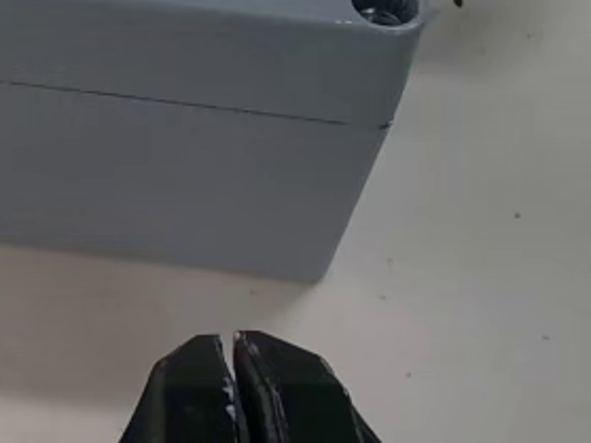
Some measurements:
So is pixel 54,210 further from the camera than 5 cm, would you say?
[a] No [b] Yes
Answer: b
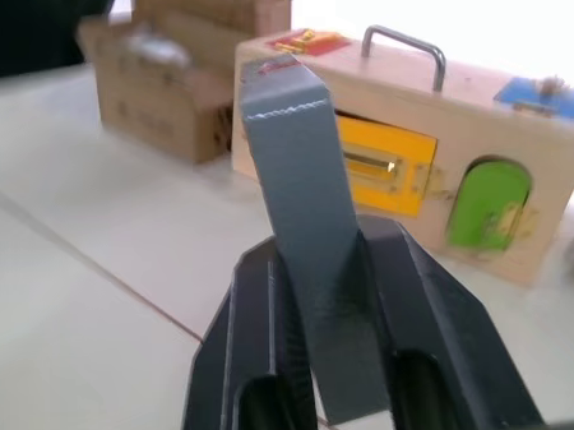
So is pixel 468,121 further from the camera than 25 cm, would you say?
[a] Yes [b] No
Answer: a
